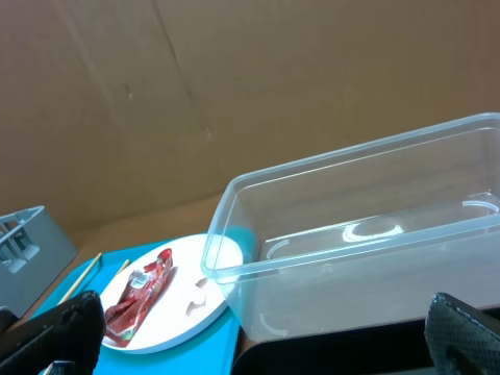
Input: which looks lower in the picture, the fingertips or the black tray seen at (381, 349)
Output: The black tray seen at (381, 349).
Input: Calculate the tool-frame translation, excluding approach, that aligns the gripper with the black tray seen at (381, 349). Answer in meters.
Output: Right: 0.087 m / down: 0.142 m.
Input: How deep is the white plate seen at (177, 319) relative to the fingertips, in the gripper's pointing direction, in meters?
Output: 0.201 m.
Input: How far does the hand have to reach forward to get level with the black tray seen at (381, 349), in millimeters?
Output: 104 mm.
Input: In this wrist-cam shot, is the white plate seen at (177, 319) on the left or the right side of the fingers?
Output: Left.
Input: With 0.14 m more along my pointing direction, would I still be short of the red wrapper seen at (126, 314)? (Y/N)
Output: Y.
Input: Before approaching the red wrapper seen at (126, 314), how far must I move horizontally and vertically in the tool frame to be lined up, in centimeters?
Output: Left: 15.6 cm / down: 21.8 cm.
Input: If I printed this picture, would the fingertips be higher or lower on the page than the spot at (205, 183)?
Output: Lower.
